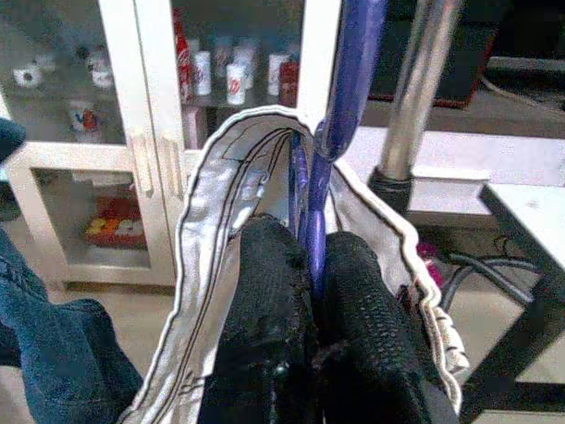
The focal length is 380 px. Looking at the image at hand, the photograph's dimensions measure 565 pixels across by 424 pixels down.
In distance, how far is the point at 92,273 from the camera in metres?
1.018

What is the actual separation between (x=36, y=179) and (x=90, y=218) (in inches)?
8.40

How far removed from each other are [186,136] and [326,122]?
794 millimetres

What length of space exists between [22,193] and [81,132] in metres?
0.200

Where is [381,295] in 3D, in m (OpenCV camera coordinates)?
(0.017, 0.015, 0.066)

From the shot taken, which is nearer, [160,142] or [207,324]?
[207,324]

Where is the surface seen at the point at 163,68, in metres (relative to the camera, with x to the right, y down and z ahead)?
(-0.230, -0.277, 0.713)

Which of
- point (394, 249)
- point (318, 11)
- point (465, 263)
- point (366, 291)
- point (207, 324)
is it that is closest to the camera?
point (366, 291)

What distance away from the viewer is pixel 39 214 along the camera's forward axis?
90.8cm

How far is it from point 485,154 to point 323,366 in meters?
0.915

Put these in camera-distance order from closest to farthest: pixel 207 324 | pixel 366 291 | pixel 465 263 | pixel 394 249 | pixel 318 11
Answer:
pixel 366 291
pixel 394 249
pixel 207 324
pixel 318 11
pixel 465 263

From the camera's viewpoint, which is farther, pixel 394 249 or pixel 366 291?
pixel 394 249

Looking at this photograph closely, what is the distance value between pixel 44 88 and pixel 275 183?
88.4 centimetres

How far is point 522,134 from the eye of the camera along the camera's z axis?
832 mm

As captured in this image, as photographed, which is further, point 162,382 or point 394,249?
point 162,382

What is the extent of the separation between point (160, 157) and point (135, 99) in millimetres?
132

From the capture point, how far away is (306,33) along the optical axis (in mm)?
684

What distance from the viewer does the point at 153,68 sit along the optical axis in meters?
0.712

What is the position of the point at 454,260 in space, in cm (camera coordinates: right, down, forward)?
(48.2, 13.6, 105.0)

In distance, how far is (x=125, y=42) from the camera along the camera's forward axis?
683mm

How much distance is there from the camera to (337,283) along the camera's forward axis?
0.070 metres

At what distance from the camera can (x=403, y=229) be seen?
9.5 centimetres

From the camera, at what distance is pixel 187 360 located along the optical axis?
0.155 m
